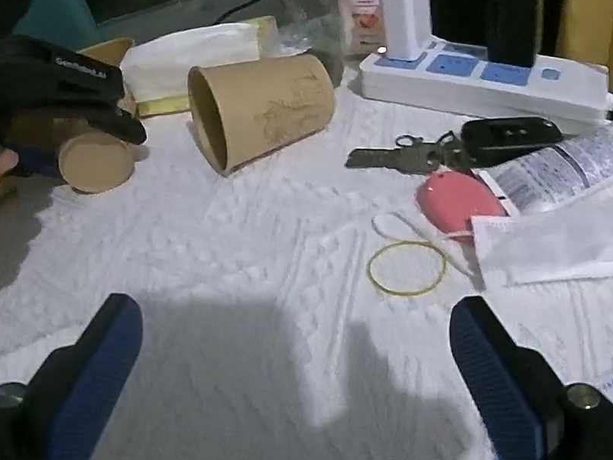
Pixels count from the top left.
- the brown paper cup near column 254, row 107 actual length: 4.1 inches
- sensor-to-brown paper cup near column 254, row 107 distance: 11.4 inches
- width across the brown paper cup near column 254, row 107: 2.4 inches
